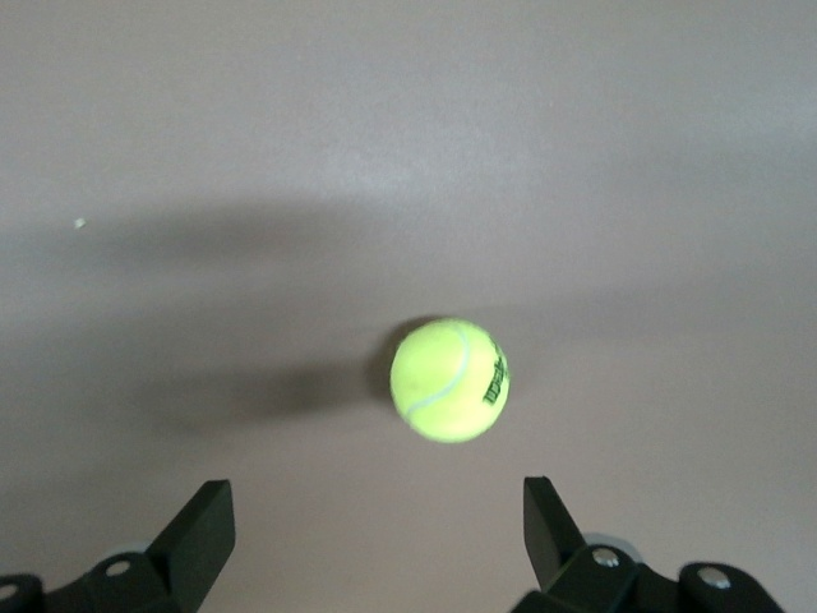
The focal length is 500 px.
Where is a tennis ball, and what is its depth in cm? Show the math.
Pixel: (449, 367)
Edge pixels: (449, 318), (449, 442)
Apparent span = 442 − 318 = 124 px
Actual span ≈ 6.8 cm
Depth = focal length × actual span ÷ apparent span = 500 × 6.8 ÷ 124 = 27.4 cm
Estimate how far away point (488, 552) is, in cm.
35.2
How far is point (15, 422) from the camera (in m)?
0.28
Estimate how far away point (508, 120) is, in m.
0.29
